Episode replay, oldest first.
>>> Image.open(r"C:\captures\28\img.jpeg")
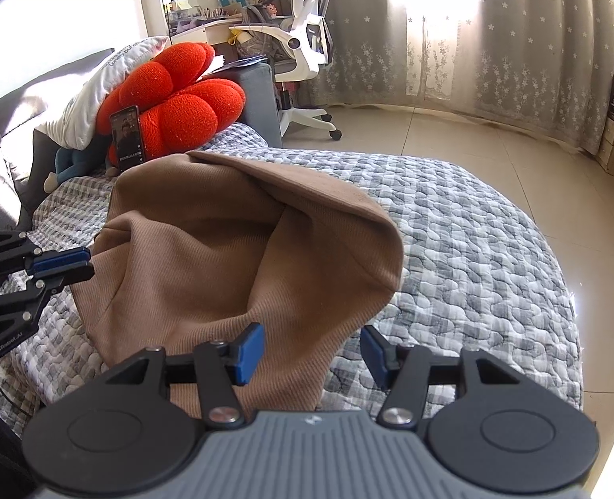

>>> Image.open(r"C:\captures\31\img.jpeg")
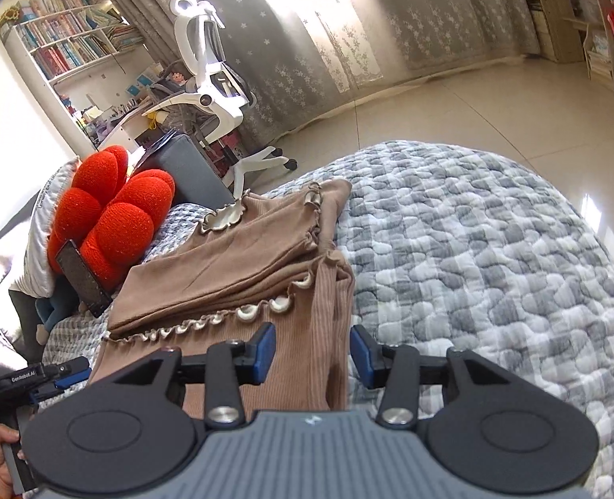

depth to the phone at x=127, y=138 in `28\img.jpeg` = 501 mm
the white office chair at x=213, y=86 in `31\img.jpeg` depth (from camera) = 1114 mm
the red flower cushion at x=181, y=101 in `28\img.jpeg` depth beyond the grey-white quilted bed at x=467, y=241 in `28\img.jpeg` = 241 mm
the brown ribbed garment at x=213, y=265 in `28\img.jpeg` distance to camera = 231 mm
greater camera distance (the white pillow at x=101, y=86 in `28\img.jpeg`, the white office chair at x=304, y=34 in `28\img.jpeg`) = the white office chair
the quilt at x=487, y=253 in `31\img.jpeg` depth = 186 mm
